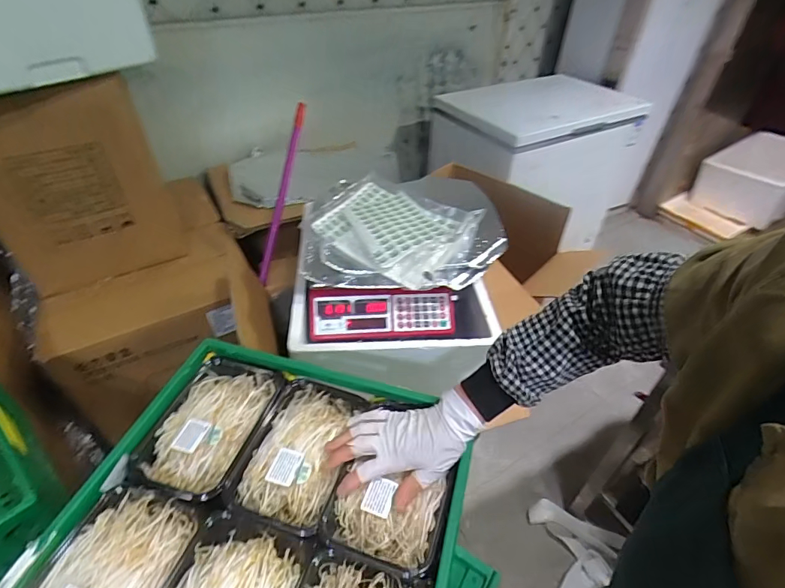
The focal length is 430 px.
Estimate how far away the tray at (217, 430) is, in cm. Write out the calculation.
Opposite edges: (242, 362), (163, 491)
Actual size: about 19.1 cm
Apparent size = sqrt((242 - 163)^2 + (491 - 362)^2) = 151 px
Distance from the camera = focal length * actual size / apparent size = 430 * 19.1 / 151 = 54.4 cm
